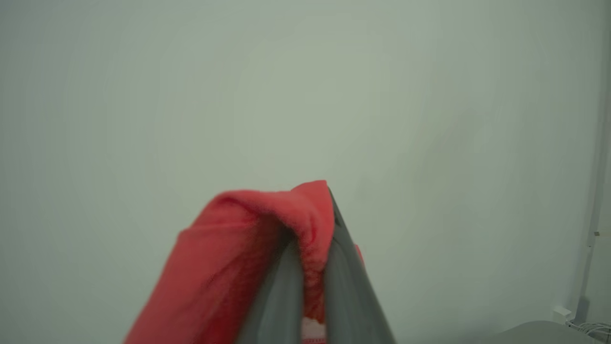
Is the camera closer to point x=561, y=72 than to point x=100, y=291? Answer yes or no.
No.

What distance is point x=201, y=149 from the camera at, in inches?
17.3 in.

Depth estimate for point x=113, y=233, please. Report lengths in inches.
16.7 in.

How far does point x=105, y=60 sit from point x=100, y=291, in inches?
16.5 in.

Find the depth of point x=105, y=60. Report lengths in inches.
14.6 in.

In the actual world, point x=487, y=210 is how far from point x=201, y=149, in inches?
28.8 in.

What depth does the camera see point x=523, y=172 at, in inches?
25.0 in.

